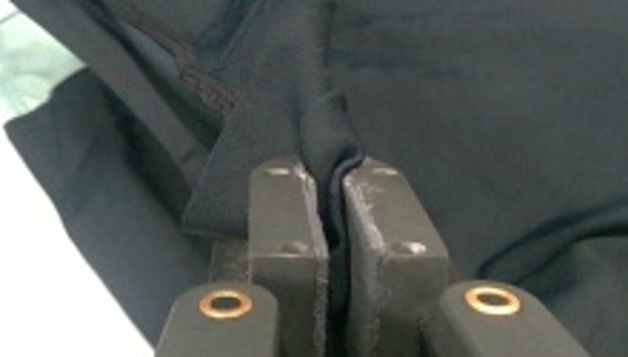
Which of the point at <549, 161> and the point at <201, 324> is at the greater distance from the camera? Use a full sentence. Of the point at <549, 161> and the point at <201, 324>, the one sitting further away is the point at <549, 161>.
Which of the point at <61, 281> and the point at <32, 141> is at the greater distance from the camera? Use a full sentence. Of the point at <61, 281> and the point at <32, 141>, the one sitting further away is the point at <32, 141>.
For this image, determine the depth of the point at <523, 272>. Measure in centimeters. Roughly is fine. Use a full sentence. The estimated depth of the point at <523, 272> from the camera is 18 centimetres.
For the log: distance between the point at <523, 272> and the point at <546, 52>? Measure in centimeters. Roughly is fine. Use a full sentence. A straight line from the point at <523, 272> to the point at <546, 52> would be 6 centimetres long.
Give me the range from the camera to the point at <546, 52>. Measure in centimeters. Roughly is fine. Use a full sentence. The z-distance from the camera to the point at <546, 52> is 19 centimetres.
